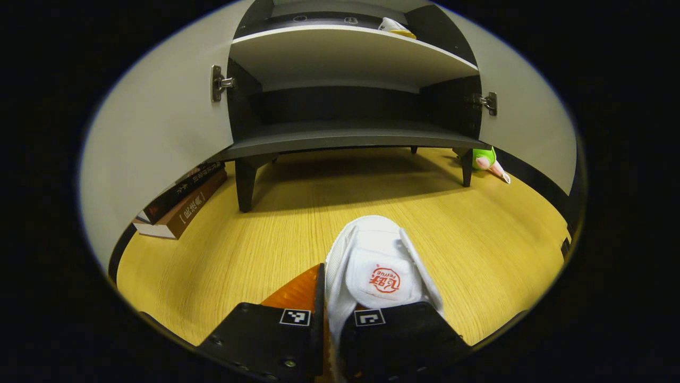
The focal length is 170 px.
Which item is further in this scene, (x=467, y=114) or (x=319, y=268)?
(x=467, y=114)

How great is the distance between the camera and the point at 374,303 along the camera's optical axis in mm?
90

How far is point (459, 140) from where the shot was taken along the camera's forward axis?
21.5 cm

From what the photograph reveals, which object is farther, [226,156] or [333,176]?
[333,176]

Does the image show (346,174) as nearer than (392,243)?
No

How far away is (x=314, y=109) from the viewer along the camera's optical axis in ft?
1.31

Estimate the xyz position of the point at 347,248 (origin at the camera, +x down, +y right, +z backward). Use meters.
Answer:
(0.056, 0.009, -0.145)

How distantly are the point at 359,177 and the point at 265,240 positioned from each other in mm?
231

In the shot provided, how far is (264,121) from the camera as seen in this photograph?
390 mm

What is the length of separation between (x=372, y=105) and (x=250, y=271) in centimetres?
49.9

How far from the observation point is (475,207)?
24.2 cm

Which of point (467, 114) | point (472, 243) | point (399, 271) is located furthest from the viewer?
point (467, 114)

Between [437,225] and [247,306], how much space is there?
0.825ft

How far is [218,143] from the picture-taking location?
15.8cm

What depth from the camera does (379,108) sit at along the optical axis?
41.7 cm

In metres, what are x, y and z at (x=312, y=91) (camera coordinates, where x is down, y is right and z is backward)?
(-0.302, -0.067, -0.364)

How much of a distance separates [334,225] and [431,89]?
0.48 meters

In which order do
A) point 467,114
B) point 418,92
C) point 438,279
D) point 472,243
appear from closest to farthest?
point 438,279, point 472,243, point 467,114, point 418,92

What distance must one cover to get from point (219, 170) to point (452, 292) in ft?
1.72

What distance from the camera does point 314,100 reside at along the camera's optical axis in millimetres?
380

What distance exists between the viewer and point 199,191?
27.0 centimetres

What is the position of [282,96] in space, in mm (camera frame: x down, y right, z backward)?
(-288, -144, -358)

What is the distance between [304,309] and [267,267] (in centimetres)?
11.3
